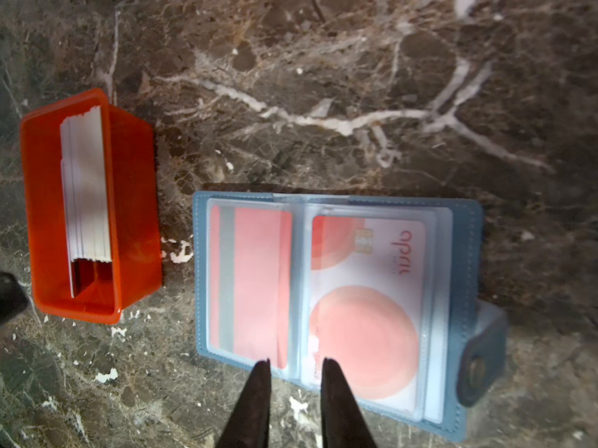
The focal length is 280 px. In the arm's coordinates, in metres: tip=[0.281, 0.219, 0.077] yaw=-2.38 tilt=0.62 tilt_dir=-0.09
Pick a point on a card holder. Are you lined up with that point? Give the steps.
Card holder: pixel (466, 238)
Going straight down, the gripper lands at: (336, 318)
Error right in the image ≈ 0.058 m
Error up in the image ≈ 0.040 m
Image right, in the arm's axes = (cos(yaw), sin(yaw)) = (cos(-2.38), sin(-2.38)) = (-0.724, -0.690)
Image up, in the arm's axes = (-sin(yaw), cos(yaw)) = (0.690, -0.724)
Move = error right × image right + error up × image up = 0.058 × (-0.724, -0.690) + 0.040 × (0.690, -0.724) = (-0.014, -0.069) m
Target = tip + move = (0.281, 0.219) + (-0.014, -0.069) = (0.267, 0.150) m
Length of the move = √((-0.014)² + (-0.069)²) = 0.070 m
Lined up (within 0.02 m)? 0.070 ≥ 0.02, so no
